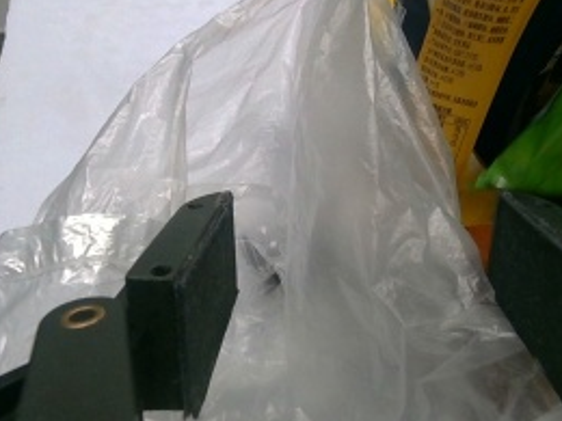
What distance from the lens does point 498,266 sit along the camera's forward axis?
0.306 ft

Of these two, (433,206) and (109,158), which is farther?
(109,158)

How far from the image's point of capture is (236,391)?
127 mm

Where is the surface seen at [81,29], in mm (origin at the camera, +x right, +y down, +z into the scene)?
(-120, -110, 287)

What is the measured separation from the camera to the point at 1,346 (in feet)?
0.444

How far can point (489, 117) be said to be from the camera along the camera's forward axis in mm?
137

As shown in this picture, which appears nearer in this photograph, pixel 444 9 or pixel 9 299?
pixel 444 9

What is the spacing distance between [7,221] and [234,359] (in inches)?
4.26

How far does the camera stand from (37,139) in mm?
216

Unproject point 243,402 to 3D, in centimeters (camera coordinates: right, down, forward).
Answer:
(-1.0, 5.0, 12.4)

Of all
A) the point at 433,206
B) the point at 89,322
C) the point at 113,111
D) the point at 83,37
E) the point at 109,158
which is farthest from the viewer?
the point at 83,37

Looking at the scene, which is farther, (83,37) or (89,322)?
(83,37)

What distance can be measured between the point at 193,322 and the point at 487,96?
106 millimetres

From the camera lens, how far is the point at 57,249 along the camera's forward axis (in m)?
0.160

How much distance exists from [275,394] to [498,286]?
0.064 metres

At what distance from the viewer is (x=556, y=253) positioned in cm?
7.4

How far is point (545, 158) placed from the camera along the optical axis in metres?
0.130

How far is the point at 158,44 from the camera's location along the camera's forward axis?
27.8cm

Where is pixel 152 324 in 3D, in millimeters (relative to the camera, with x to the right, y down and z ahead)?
(-18, 16, 69)

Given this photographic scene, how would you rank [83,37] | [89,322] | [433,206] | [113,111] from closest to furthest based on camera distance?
[89,322], [433,206], [113,111], [83,37]

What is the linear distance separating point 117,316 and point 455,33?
10.8 cm

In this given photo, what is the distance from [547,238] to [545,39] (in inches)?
2.76

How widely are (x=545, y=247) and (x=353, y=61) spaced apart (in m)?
0.064
